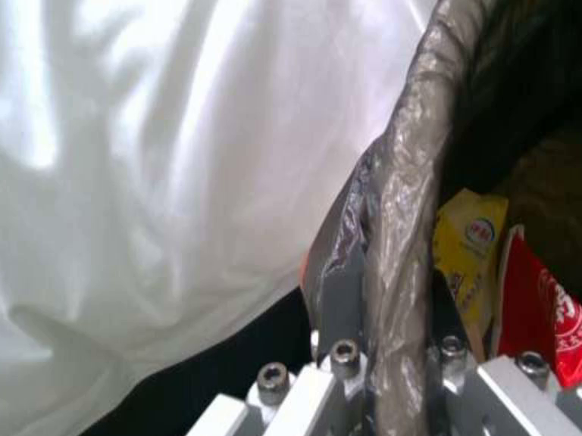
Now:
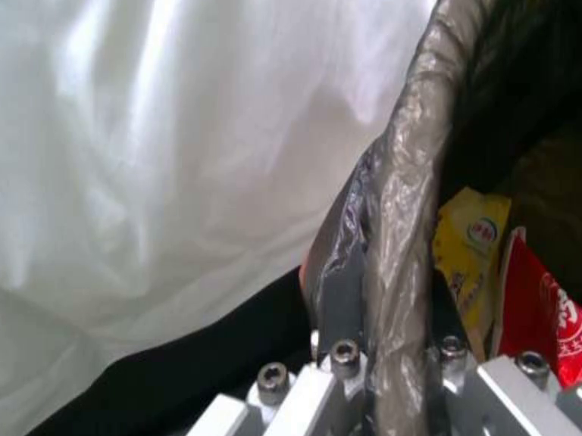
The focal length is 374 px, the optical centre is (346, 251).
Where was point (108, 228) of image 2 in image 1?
[149, 267]
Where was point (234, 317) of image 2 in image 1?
[249, 334]
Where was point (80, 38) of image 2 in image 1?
[132, 109]
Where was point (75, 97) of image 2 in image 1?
[126, 158]
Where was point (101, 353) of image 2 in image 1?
[133, 373]
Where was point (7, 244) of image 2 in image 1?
[64, 286]
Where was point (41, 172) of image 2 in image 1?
[95, 224]
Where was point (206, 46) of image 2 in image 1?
[239, 110]
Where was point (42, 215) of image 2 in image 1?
[94, 260]
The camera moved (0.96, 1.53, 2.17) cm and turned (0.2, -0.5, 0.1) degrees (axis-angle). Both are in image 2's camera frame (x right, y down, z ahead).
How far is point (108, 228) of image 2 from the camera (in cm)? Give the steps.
Same point in image 1: (149, 267)
Lens distortion: small
With the camera's turn undone = (149, 267) rotated by (-0.2, 0.5, -0.1) degrees = (153, 269)
Disparity in x = 153 − 108 = 45 px
Pixels from centre = 153 − 346 = -193 px
Depth = (focal length × move right − pixels from centre × move ahead) / disparity = (374 × 0.96 − (-193) × 2.17) / 45 = (359.04 − (-418.81)) / 45 = 777.85 / 45 = 17.3 cm
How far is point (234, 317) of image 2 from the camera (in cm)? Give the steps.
Same point in image 1: (249, 334)
Lens distortion: small, but non-square pixels can throw off triangulation
Estimated depth ≈ 30.3 cm
